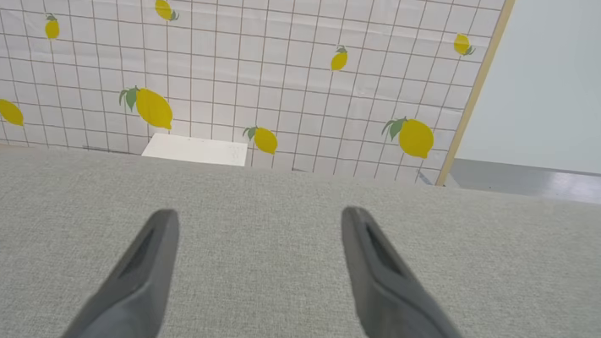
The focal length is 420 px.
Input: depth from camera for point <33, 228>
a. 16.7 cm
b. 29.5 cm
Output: b
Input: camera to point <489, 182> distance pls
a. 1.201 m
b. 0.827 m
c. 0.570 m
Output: a
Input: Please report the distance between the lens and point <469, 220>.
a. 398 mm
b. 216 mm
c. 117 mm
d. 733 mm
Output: a
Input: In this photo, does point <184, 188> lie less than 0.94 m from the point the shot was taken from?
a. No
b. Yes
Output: b
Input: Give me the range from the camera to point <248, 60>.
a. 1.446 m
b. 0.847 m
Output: b
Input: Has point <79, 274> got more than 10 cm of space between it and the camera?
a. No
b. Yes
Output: b
